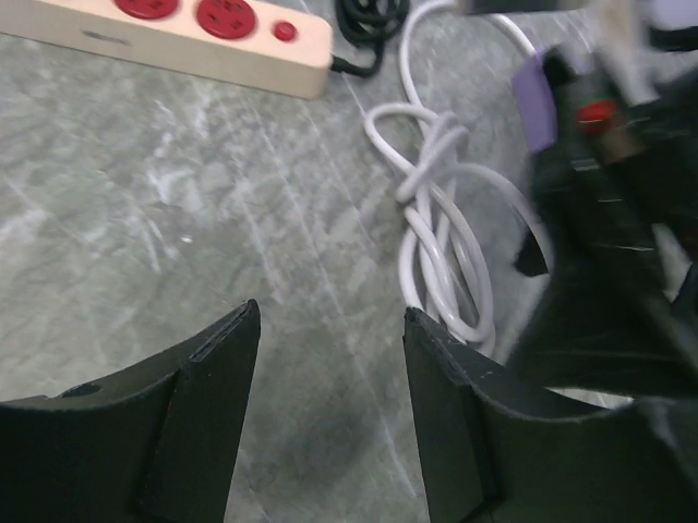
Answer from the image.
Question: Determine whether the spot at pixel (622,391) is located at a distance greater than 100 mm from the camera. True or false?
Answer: true

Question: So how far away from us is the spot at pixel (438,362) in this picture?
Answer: 9.5 cm

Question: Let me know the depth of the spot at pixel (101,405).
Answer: 6.0 cm

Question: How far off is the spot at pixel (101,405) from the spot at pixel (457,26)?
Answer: 41.4 cm

